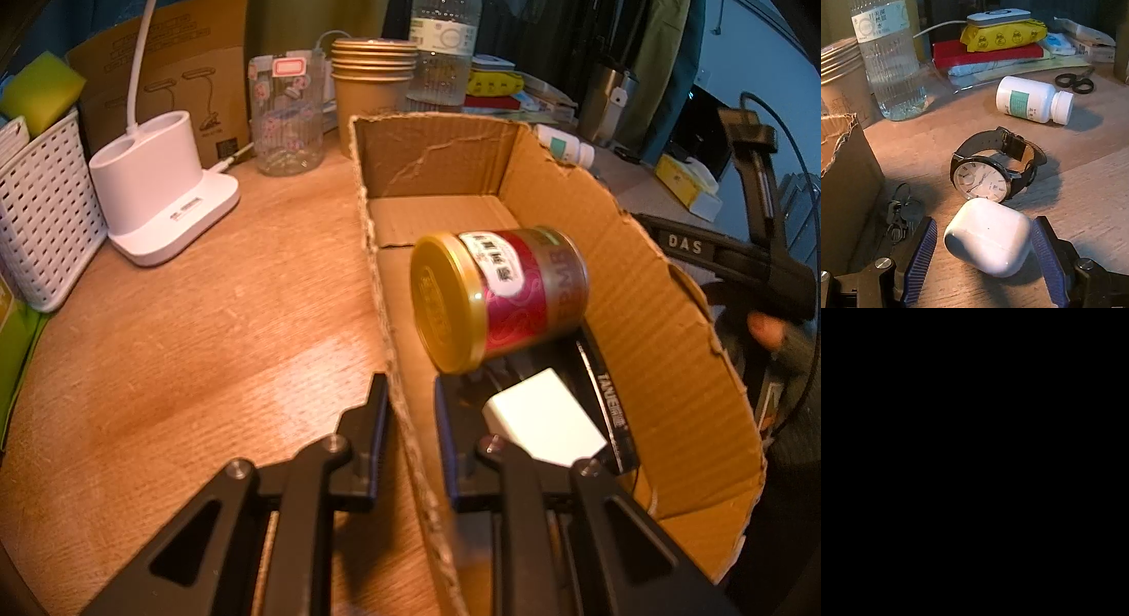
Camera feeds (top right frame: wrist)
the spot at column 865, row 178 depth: 151 mm
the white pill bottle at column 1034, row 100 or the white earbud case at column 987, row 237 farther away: the white pill bottle
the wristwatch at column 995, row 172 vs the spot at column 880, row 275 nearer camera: the spot at column 880, row 275
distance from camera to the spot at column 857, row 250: 140 mm
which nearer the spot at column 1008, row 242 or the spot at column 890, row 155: the spot at column 1008, row 242
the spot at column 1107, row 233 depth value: 131 mm
